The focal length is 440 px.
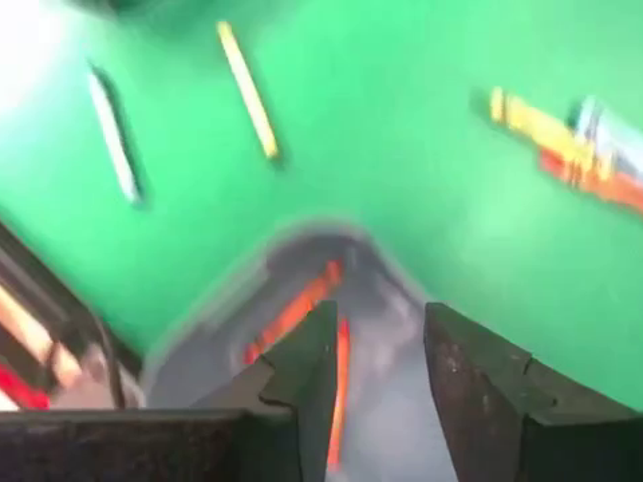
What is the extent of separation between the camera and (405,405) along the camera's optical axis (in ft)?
0.890

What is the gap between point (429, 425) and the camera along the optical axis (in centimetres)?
26.9

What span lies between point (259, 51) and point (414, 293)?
0.181 meters

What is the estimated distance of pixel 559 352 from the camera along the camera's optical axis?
0.852 feet

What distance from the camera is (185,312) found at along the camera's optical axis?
0.294m

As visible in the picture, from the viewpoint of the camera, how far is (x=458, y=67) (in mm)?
260

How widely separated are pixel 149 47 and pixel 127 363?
20.8 centimetres

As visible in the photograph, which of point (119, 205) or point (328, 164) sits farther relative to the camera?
point (119, 205)

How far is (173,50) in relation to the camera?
11.25 inches

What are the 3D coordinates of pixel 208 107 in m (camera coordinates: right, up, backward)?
(-0.073, 0.086, -0.284)

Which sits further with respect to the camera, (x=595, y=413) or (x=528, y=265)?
(x=528, y=265)

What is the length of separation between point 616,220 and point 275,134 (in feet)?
0.709

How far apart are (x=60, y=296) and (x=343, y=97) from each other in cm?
22.9

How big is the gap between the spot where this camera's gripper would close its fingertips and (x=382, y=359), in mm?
174

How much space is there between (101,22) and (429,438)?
0.344m

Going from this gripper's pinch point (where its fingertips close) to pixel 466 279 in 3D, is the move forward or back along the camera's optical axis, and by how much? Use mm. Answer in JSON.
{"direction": "forward", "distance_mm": 157}

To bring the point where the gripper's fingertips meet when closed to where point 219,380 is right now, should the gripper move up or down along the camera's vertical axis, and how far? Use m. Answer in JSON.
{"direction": "down", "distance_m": 0.068}

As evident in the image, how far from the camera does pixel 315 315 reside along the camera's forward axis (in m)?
0.096

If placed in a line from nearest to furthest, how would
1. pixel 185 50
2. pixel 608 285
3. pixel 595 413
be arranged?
pixel 595 413 < pixel 608 285 < pixel 185 50

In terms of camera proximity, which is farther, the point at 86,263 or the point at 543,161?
the point at 86,263

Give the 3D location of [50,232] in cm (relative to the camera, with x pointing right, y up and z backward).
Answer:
(-18.6, 0.6, -30.5)

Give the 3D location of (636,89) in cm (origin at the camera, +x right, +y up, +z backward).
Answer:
(18.7, 9.0, -24.6)

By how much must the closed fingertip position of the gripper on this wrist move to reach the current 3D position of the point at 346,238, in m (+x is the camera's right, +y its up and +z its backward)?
(0.000, 0.021, -0.161)

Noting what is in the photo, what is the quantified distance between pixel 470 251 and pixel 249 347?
0.501ft

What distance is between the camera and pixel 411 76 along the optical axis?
0.868 feet

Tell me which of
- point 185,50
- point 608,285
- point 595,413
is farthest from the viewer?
point 185,50

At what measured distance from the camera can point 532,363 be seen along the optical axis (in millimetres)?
71
